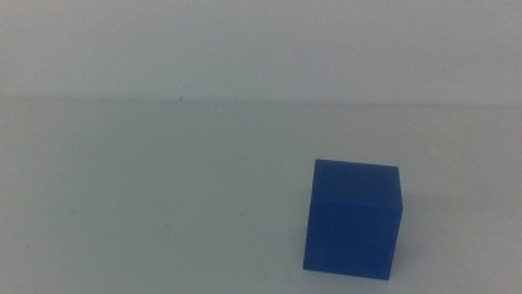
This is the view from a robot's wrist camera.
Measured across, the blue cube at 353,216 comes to 1.9 in.
